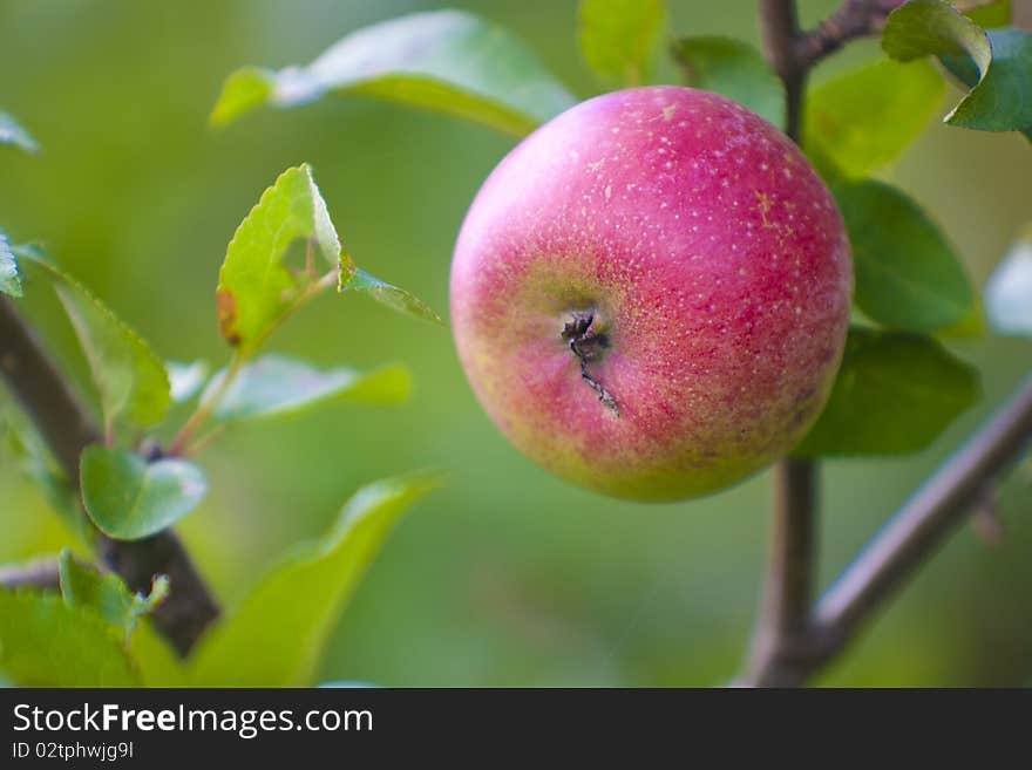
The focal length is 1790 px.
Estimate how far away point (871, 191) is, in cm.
33.1
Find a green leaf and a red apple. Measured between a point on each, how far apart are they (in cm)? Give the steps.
Green leaf: pixel (415, 74), depth: about 35.5 cm
Red apple: pixel (654, 294), depth: about 28.8 cm
Difference in the image plane: about 6.3 cm
Depth difference = 35.5 - 28.8 = 6.7 cm
Distance = sqrt(difference in the image plane^2 + depth difference^2) = sqrt(6.3^2 + 6.7^2) = 9.2 cm
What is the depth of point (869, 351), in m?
0.341
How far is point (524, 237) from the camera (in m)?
0.295
